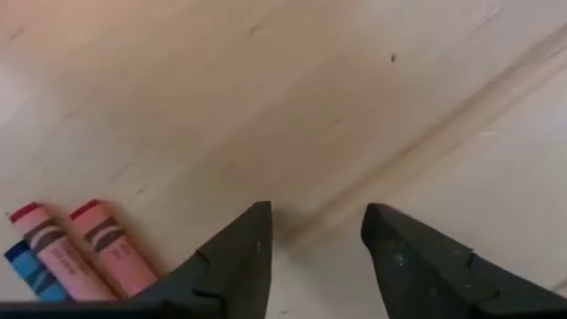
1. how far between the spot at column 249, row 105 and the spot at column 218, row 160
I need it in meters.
roughly 0.018 metres
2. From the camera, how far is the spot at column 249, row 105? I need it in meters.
roughly 0.106 metres
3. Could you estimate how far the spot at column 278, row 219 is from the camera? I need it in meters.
roughly 0.111 metres
